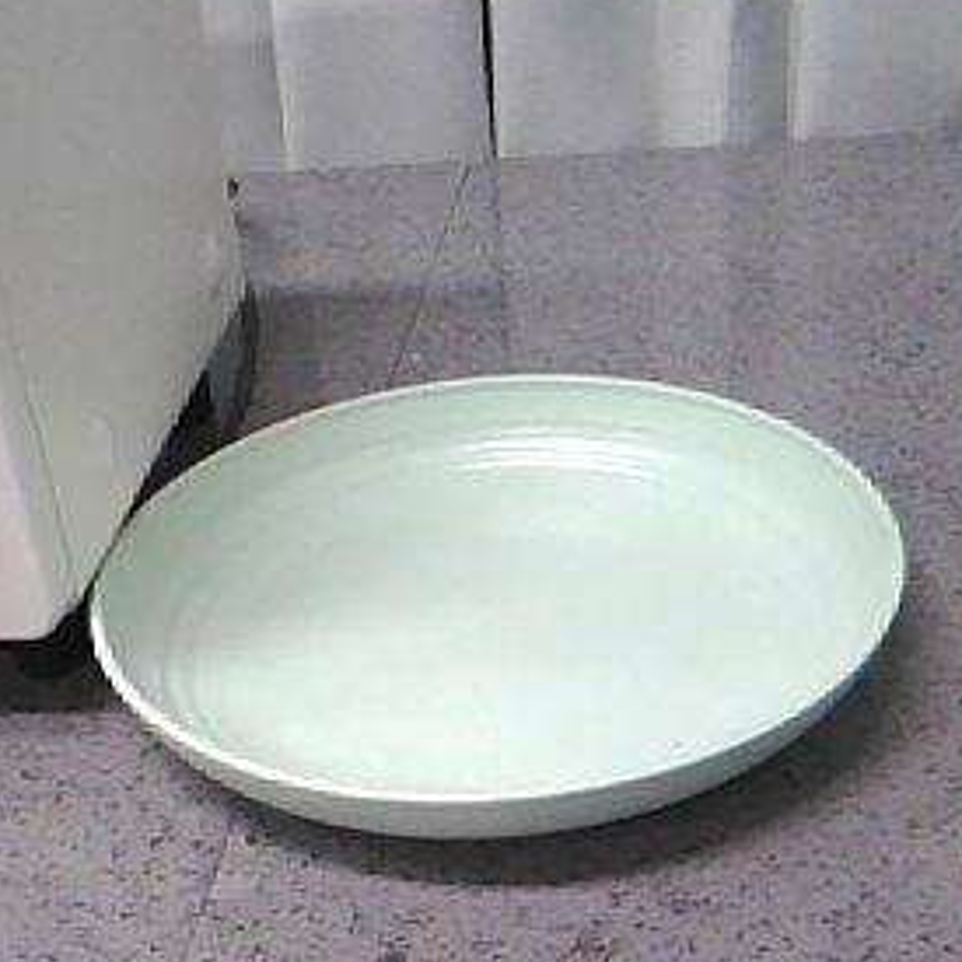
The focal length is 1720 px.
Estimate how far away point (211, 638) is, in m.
0.443
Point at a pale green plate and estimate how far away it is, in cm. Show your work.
Location: (753, 648)
Edge pixels: (89, 606), (900, 606)
Apparent size = 900 - 89 = 811 px
True size: about 18.8 cm
Distance = focal length * true size / apparent size = 1720 * 18.8 / 811 = 39.9 cm
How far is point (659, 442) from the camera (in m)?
0.478
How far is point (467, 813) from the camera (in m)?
0.350
